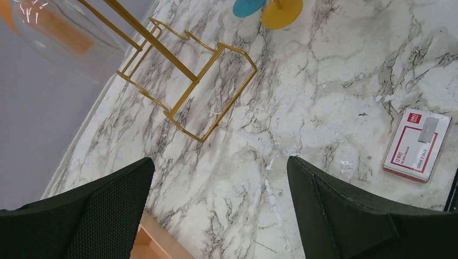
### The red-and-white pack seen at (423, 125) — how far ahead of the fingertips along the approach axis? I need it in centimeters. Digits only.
7.0

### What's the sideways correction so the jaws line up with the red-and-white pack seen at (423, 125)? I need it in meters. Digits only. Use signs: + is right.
0.199

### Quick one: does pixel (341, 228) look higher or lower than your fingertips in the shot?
lower

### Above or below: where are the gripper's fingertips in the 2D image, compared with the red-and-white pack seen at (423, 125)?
below

